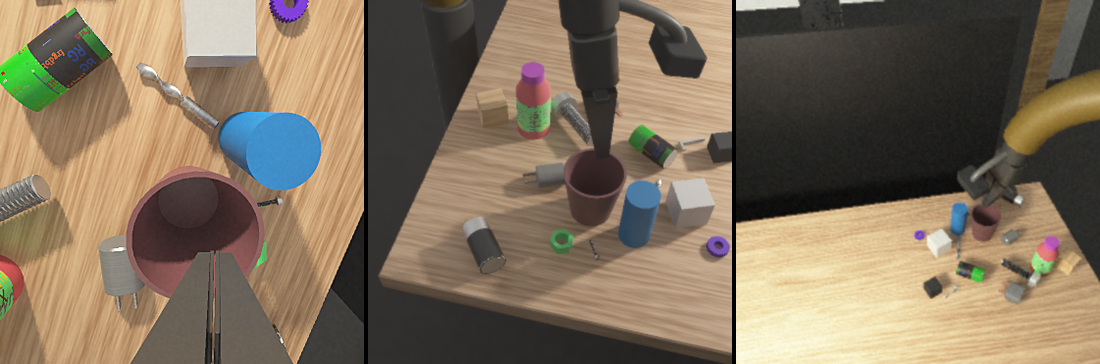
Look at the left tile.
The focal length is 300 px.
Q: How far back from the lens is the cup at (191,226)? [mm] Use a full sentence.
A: In camera coordinates, the cup at (191,226) has a depth of 238 mm.
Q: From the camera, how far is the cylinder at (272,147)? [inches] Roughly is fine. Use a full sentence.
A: From where the picture was taken, the cylinder at (272,147) is about 6 in away.
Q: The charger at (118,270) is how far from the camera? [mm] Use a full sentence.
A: The range from the camera to the charger at (118,270) is 220 mm.
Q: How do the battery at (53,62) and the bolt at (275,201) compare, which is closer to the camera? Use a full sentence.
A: In the comparison between the battery at (53,62) and the bolt at (275,201), the closer to the camera is the battery.
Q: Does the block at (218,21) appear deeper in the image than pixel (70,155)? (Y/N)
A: N
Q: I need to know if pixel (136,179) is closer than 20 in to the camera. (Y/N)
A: Y
